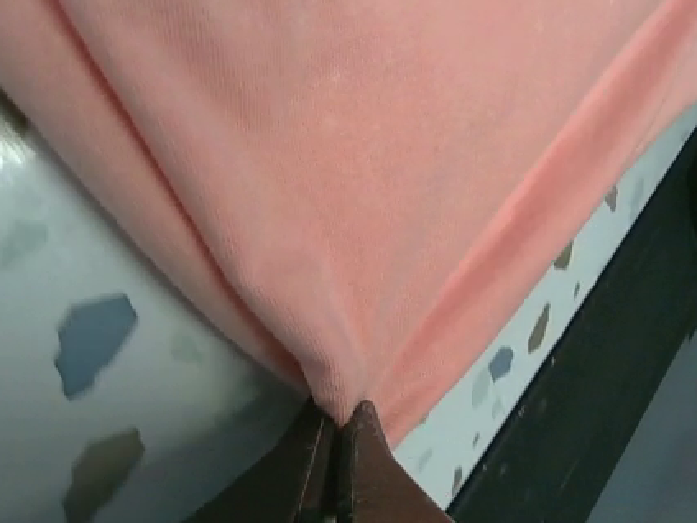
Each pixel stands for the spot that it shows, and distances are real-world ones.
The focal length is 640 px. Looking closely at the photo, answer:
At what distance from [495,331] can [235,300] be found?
8.1 cm

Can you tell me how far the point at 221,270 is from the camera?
11.6 cm

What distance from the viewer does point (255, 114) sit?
0.116 metres

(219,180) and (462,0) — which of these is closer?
(219,180)

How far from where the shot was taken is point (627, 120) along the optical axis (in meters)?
0.192

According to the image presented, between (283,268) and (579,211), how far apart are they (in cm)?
10.4

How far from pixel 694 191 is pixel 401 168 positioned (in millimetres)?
238

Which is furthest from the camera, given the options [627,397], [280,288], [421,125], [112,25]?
[627,397]

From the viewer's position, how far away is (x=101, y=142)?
0.324 feet

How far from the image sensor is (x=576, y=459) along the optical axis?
274 mm

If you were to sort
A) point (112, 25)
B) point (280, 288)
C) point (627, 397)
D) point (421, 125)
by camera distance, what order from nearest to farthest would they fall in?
point (112, 25) < point (280, 288) < point (421, 125) < point (627, 397)

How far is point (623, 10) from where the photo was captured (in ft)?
0.588

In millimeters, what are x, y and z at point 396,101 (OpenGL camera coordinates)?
(10, 34, -138)

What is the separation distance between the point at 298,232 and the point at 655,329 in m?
0.257

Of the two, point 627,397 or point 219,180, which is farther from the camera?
point 627,397

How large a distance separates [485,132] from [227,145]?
7.2cm

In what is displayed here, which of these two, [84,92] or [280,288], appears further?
[280,288]

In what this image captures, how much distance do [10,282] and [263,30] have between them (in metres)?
0.058

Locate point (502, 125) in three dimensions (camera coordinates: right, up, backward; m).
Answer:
(0.038, 0.034, -0.161)

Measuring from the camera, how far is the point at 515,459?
9.23 inches

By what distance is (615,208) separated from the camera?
0.262m

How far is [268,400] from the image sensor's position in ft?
0.466

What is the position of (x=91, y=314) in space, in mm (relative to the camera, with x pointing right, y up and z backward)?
(-43, -9, -109)
